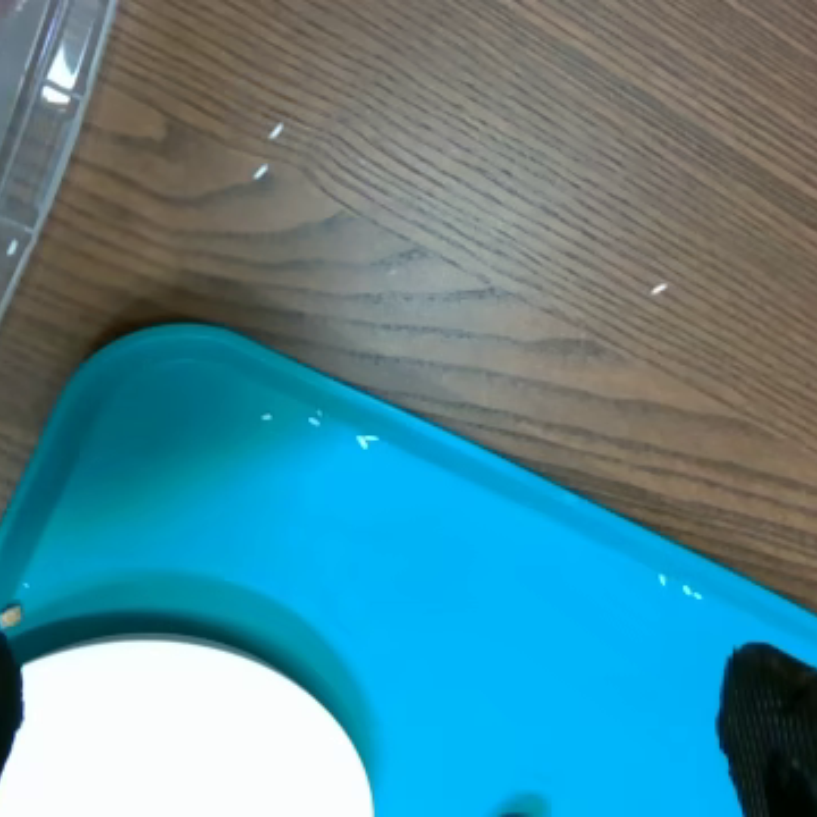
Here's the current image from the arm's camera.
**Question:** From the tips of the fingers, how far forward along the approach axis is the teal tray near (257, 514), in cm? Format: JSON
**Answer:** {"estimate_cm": 17.0}

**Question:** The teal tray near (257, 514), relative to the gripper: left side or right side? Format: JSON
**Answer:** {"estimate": "left"}

